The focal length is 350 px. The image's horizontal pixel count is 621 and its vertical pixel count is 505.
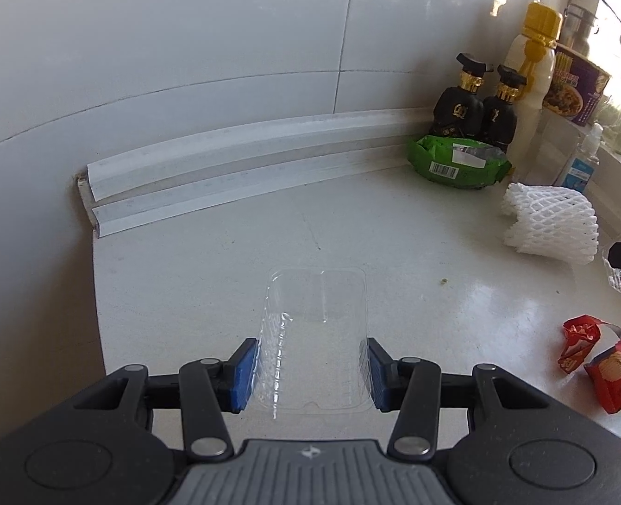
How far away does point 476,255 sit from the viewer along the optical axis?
0.301 m

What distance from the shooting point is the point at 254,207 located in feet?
1.025

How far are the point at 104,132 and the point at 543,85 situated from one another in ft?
1.569

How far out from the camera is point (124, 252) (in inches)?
10.17

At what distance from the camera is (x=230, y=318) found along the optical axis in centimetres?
22.7

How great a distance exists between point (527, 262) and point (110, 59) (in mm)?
415

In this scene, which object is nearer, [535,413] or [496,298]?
[535,413]

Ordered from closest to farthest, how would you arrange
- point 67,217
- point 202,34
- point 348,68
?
1. point 202,34
2. point 67,217
3. point 348,68

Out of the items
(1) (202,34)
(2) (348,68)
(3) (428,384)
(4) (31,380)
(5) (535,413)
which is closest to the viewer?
(5) (535,413)

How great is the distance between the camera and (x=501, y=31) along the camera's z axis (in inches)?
13.38

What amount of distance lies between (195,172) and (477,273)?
0.269m

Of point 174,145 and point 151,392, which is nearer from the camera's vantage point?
point 151,392

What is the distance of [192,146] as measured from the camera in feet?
0.913

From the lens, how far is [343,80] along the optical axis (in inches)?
12.32

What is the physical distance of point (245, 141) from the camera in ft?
0.978

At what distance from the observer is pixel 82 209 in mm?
266

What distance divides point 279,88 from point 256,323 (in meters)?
0.207

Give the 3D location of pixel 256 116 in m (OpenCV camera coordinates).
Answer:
(-0.049, -0.125, 0.298)

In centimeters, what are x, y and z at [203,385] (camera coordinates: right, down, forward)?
(-2.8, 3.4, 8.2)

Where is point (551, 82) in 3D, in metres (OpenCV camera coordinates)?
(0.341, -0.244, 0.355)

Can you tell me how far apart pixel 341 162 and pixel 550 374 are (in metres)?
0.291

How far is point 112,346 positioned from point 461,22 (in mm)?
471

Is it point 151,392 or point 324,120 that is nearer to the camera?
point 151,392
